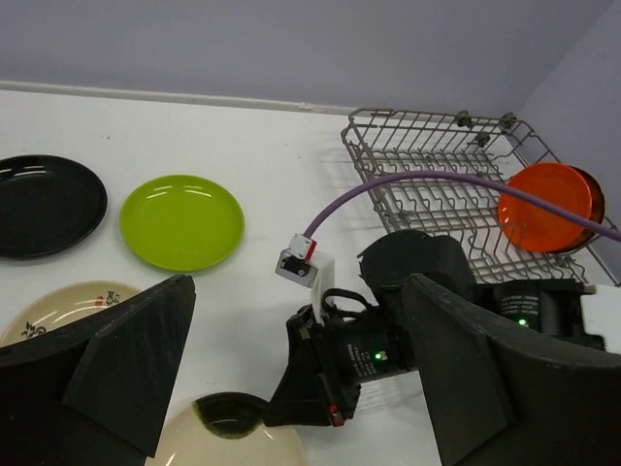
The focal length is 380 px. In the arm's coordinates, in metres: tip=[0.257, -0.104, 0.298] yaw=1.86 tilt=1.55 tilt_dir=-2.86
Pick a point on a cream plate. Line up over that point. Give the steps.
Cream plate: pixel (68, 305)
Spot straight below the gripper: (224, 430)
Offset right in the picture ≈ -0.175 m
Offset up in the picture ≈ 0.106 m
Picture right, in the arm's axes = (cos(yaw), sin(yaw)) = (cos(1.86), sin(1.86)) = (-0.285, 0.958)
Picture up, in the arm's axes = (-sin(yaw), cos(yaw)) = (-0.958, -0.285)
Move = offset right * picture right + offset up * picture up = -0.175 * (-0.285, 0.958) + 0.106 * (-0.958, -0.285) = (-0.052, -0.198) m
Target = tip + move = (0.257, -0.104) + (-0.052, -0.198) = (0.205, -0.302) m
Distance to move = sqrt((-0.052)^2 + (-0.198)^2) = 0.205 m
Lined up before the move (within 0.02 m)? 0.205 >= 0.02, so no
